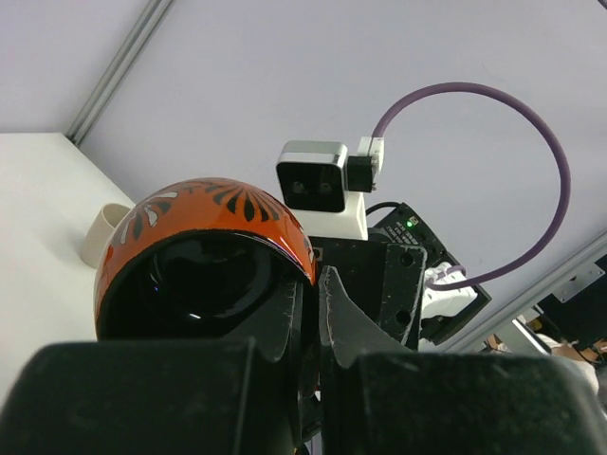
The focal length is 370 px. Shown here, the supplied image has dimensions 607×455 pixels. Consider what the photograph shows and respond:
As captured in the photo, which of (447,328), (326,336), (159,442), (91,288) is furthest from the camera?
(91,288)

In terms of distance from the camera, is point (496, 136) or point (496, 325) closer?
point (496, 136)

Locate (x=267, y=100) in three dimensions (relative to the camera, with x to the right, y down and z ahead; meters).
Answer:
(-0.090, -0.285, 0.823)

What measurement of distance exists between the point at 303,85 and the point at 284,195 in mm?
624

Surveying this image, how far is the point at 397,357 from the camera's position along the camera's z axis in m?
0.033

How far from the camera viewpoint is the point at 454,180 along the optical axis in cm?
79.0

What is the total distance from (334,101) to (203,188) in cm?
72.5

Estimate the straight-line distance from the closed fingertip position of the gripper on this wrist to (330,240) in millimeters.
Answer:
83

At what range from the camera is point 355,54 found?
0.767 m

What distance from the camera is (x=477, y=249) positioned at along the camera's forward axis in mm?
818

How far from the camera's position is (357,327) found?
0.085 meters

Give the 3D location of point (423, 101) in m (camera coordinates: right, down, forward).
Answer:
(0.238, -0.261, 0.763)

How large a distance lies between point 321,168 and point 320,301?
13.2 cm

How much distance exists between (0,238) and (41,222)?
83 mm

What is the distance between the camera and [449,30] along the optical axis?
72.3 cm

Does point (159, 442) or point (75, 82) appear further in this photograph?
point (75, 82)

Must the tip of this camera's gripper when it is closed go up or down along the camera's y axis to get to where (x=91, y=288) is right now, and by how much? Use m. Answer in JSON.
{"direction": "down", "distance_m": 0.084}

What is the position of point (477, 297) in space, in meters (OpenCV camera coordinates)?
(0.237, 0.097, 0.516)

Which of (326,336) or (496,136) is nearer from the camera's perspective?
(326,336)

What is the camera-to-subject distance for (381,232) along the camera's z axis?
0.305m

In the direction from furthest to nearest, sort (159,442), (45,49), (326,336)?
1. (45,49)
2. (326,336)
3. (159,442)

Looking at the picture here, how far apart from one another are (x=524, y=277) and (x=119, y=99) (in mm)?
1033

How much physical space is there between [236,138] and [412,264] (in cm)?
72.5

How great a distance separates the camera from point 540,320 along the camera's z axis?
2.999 feet

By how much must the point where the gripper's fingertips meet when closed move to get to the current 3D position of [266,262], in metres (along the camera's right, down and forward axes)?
(-0.019, -0.005, 0.007)

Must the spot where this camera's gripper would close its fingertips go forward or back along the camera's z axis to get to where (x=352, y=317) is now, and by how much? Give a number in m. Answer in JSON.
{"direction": "back", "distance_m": 0.058}

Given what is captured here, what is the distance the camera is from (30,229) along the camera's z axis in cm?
62.1
